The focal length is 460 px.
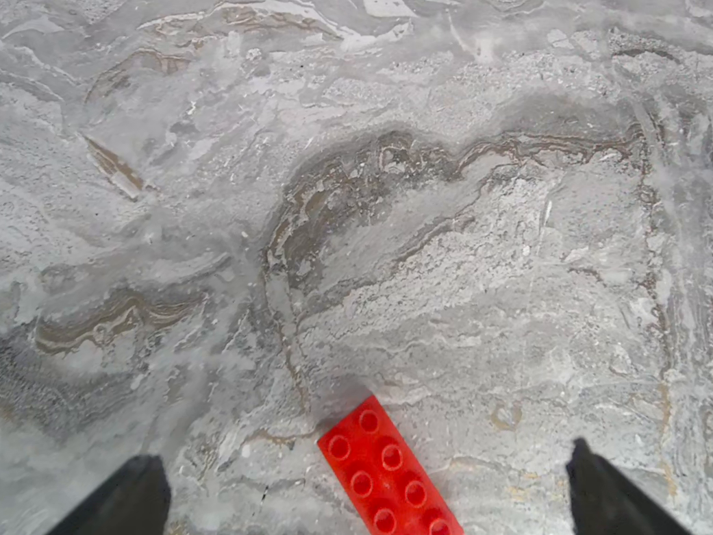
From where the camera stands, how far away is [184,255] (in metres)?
0.249

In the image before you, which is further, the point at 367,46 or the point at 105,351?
the point at 367,46

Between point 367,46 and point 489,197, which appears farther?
point 367,46

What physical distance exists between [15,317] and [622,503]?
0.275m

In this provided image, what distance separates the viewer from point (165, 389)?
0.234 m

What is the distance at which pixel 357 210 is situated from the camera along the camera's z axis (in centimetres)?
25.0

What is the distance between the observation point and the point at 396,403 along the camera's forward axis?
8.97 inches

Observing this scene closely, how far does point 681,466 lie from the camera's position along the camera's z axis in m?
0.216

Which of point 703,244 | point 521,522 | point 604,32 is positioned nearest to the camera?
point 521,522

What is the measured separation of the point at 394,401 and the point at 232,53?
0.697 ft

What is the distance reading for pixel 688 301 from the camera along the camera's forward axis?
231 millimetres

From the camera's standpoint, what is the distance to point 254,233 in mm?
250

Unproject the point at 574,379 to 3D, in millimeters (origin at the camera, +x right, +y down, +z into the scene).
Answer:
(106, 50, 227)

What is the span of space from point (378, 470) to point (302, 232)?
11.5cm

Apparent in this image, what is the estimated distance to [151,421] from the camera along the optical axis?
0.759 ft

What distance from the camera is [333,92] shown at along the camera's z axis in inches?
10.49

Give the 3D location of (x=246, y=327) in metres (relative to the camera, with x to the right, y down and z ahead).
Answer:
(-0.056, 0.027, 0.239)

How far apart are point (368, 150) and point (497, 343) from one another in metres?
0.120

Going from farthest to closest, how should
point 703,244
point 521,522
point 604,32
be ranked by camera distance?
point 604,32
point 703,244
point 521,522

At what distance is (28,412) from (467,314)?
22.0 cm

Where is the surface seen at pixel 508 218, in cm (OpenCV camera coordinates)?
(8.2, -2.6, 24.5)

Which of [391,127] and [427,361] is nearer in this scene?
[427,361]
